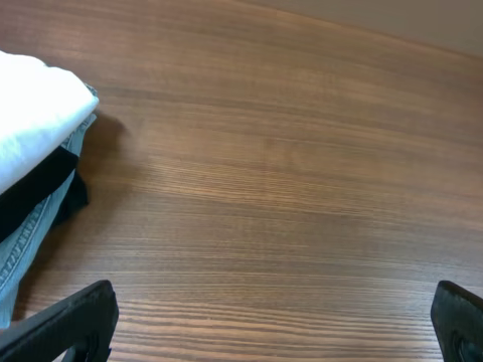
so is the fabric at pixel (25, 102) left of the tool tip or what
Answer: Yes.
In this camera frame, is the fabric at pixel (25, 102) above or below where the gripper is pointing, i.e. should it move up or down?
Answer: up
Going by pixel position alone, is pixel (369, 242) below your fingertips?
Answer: No.
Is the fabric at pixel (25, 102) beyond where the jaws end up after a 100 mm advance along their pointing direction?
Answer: Yes.
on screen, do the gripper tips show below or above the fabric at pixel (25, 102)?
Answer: Below.
